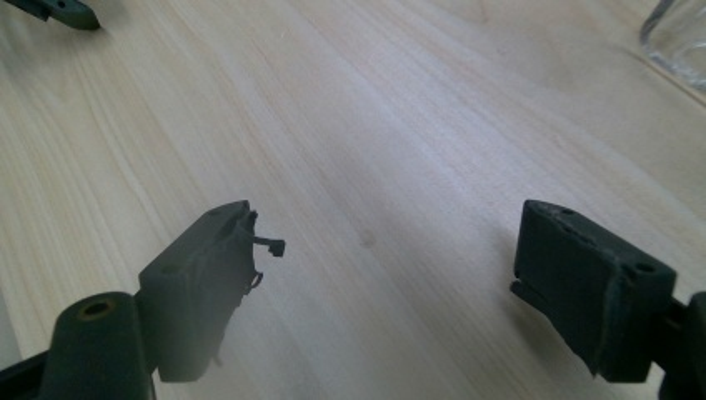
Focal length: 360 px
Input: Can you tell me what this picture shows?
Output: Two dark gripper fingers are spread apart over a pale wood-grain surface, with part of a clear, see-through object at the upper right and a dark object at the upper left.
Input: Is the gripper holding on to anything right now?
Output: No, nothing
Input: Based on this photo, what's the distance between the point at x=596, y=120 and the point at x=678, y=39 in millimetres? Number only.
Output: 37
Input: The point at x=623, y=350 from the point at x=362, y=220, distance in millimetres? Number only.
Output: 84
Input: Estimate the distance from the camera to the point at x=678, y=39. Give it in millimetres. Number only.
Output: 118
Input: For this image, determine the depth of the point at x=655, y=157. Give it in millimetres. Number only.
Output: 113
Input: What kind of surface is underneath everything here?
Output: It is a light-coloured surface with a wood grain.
